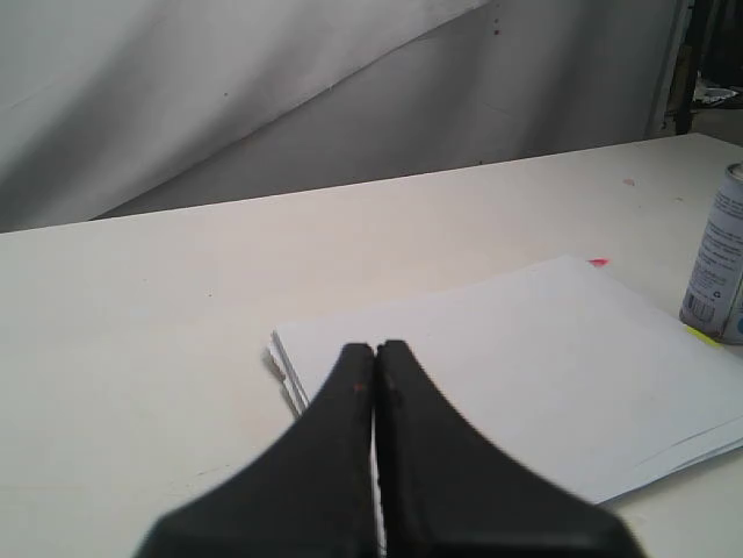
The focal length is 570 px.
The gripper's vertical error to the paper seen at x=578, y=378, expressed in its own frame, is 15.8 cm down.
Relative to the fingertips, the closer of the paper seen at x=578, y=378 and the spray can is the paper.
